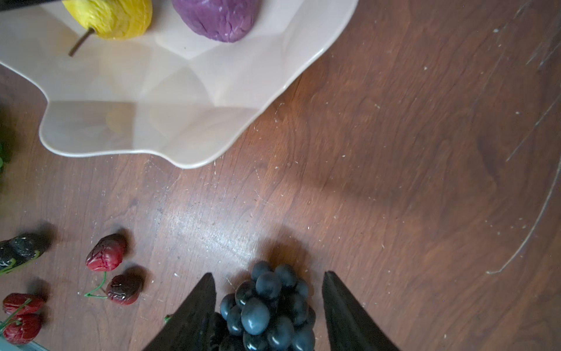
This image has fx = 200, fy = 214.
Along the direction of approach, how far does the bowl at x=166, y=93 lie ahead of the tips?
roughly 111 millimeters

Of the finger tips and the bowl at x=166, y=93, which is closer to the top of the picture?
the bowl at x=166, y=93

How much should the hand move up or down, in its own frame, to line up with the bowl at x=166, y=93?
up: 68 millimeters

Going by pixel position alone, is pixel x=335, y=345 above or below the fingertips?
below

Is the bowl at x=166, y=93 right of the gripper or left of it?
left

